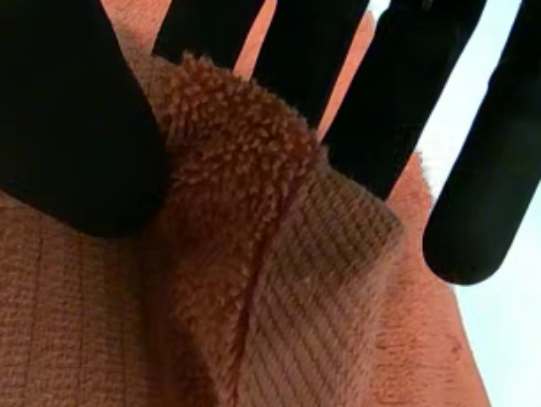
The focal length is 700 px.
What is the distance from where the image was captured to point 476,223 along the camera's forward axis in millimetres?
119

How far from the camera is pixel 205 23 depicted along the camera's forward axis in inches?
5.30

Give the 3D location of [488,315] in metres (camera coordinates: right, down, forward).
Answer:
(0.071, 0.037, 0.226)

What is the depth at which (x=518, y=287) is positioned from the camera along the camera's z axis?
244mm

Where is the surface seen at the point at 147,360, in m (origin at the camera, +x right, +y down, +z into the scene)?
(-0.021, 0.026, 0.114)

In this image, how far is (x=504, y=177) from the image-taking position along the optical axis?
4.68 inches

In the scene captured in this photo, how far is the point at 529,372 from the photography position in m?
0.22

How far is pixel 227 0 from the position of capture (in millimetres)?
134

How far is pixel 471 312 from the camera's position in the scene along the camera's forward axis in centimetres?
22.3

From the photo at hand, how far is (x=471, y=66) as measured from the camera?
13.49 inches

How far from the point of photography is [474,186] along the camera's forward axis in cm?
12.0
